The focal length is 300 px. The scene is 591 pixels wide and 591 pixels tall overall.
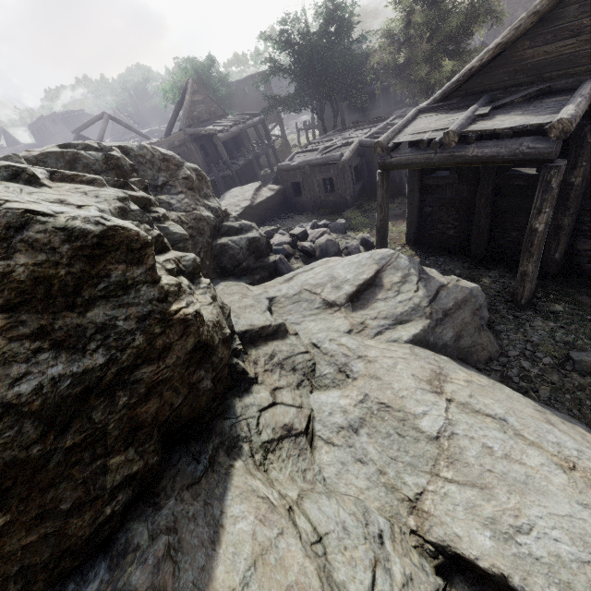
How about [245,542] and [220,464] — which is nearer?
[245,542]

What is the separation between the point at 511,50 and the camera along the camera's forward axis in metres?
7.70

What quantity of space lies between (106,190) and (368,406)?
18.4ft

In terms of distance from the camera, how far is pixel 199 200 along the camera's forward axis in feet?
31.4

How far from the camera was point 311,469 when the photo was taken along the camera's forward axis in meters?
4.40

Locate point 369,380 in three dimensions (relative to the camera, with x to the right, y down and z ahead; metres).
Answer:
(1.37, 1.57, 5.43)

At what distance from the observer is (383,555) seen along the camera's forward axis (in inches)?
130

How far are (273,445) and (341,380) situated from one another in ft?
6.21

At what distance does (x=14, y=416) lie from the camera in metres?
2.19

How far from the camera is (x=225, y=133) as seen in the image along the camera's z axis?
2250 centimetres

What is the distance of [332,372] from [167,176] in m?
7.58

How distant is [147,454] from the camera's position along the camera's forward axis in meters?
3.17

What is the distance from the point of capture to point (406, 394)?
509 centimetres

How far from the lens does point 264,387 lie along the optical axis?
538 cm

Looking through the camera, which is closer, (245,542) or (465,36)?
(245,542)

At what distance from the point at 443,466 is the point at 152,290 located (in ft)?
14.7

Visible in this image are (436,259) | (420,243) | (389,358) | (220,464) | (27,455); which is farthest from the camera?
(420,243)

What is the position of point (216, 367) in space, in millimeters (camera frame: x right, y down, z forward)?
(-1145, 1038, 4285)

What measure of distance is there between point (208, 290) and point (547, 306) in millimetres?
9125

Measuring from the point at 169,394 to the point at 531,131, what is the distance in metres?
10.8

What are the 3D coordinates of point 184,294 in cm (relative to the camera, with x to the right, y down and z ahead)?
(-138, -2, 367)

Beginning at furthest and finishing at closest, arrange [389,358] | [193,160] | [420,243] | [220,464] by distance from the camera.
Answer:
[193,160], [420,243], [389,358], [220,464]
